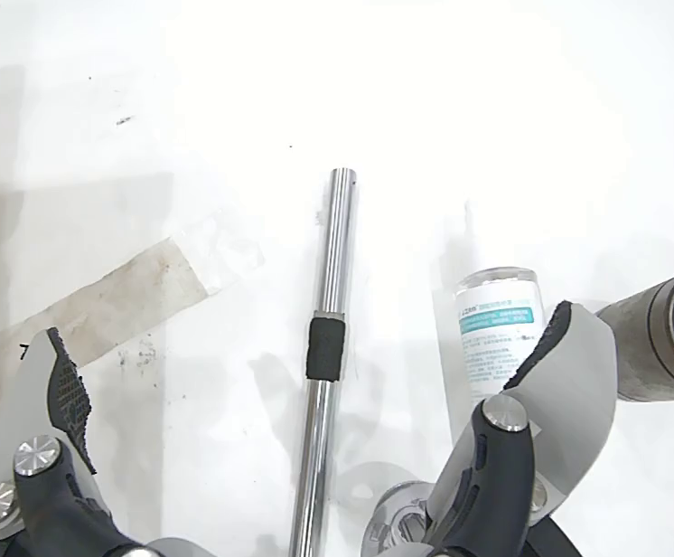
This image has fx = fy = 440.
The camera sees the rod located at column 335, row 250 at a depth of 26 centimeters.
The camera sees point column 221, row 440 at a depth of 23 centimeters.
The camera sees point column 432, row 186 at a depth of 27 centimeters.
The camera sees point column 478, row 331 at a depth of 21 centimeters.
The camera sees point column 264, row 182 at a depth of 27 centimeters.
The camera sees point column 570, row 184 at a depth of 26 centimeters.
